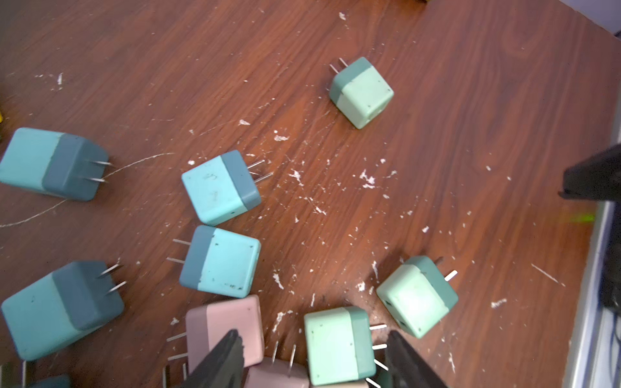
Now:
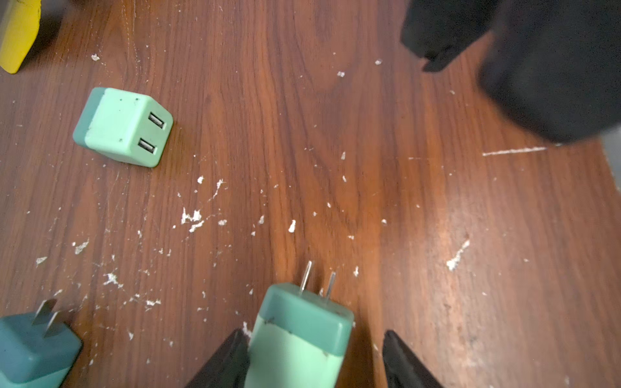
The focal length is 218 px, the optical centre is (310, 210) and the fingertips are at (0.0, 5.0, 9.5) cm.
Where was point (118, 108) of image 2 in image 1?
[375, 84]
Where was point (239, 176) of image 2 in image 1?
[408, 177]
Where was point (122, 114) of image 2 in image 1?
[376, 90]
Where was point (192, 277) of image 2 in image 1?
[353, 214]
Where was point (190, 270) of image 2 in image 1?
[353, 209]
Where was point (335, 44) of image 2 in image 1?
[494, 148]
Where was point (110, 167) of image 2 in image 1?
[324, 102]
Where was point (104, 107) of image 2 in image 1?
[367, 76]
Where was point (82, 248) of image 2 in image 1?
[281, 139]
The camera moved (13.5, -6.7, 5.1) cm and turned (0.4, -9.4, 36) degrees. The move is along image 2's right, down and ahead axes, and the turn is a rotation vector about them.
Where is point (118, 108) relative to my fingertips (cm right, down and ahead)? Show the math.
Match in image 1: (375, 84)
Lens distortion: small
Without the rotation = (375, 84) rotated by (-0.4, 9.4, -36) degrees = (322, 57)
Parallax in x = 322 - 118 = 204 px
Pixels from centre = 322 - 310 = 12 px
Depth = (focal length · move right - pixels from centre · move ahead) / parallax = (218 · 13.5 - 12 · 5.1) / 204 = (2943 - 61.2) / 204 = 2881.8 / 204 = 14.1 cm
Right of the camera ≈ -12.5 cm
Down from the camera ≈ -6.3 cm
Offset = (right, down, depth) - fingertips = (-12.5, -6.3, 14.1) - (0.0, 5.0, 9.5) = (-12.5, -11.3, 4.6) cm
Between the fingers? no
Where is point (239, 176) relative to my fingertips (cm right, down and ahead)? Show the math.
Match in image 1: (408, 177)
Lens distortion: small
Without the rotation = (408, 177) rotated by (-0.4, 9.4, -36) degrees = (410, 109)
Parallax in x = 410 - 239 = 171 px
Pixels from centre = 410 - 310 = 100 px
Depth = (focal length · move right - pixels from centre · move ahead) / parallax = (218 · 13.5 - 100 · 5.1) / 171 = (2943 - 510) / 171 = 2433 / 171 = 14.2 cm
Right of the camera = (x - centre x) · depth / focal length = (239 - 310) · 14.2 / 218 = -4.6 cm
Down from the camera = (y - centre y) · depth / focal length = (176 - 210) · 14.2 / 218 = -2.2 cm
Offset = (right, down, depth) - fingertips = (-4.6, -2.2, 14.2) - (0.0, 5.0, 9.5) = (-4.6, -7.2, 4.7) cm
Between the fingers? no
